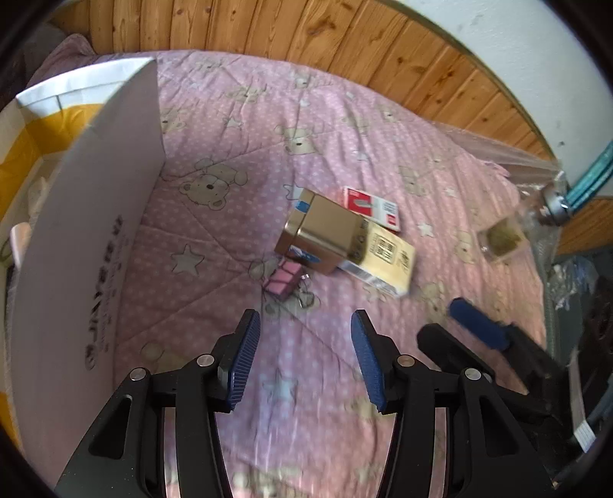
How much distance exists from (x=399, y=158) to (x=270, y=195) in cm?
23.4

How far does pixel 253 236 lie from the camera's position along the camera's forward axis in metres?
0.207

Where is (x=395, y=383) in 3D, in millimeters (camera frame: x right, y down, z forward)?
(32, 45, 69)

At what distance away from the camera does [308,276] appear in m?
0.209

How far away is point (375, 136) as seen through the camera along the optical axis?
0.340 m

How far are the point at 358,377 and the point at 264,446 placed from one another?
4.01 inches

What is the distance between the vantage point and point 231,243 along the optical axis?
0.199 m

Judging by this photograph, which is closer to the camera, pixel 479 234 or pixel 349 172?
pixel 349 172

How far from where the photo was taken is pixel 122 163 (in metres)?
0.116

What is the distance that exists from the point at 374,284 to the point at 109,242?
0.737 feet

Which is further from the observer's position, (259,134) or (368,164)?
(368,164)

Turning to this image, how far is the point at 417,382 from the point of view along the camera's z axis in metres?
0.063

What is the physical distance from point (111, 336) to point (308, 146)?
0.944 feet

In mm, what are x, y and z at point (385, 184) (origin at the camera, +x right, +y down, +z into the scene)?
(110, -94, 295)

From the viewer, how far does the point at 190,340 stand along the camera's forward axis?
0.157 meters

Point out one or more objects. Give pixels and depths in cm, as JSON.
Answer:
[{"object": "cream box", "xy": [387, 261], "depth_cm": 21.0}, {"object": "pink quilt", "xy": [238, 161], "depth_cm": 23.5}]

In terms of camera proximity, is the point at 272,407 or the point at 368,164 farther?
the point at 368,164

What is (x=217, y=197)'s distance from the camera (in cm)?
21.1
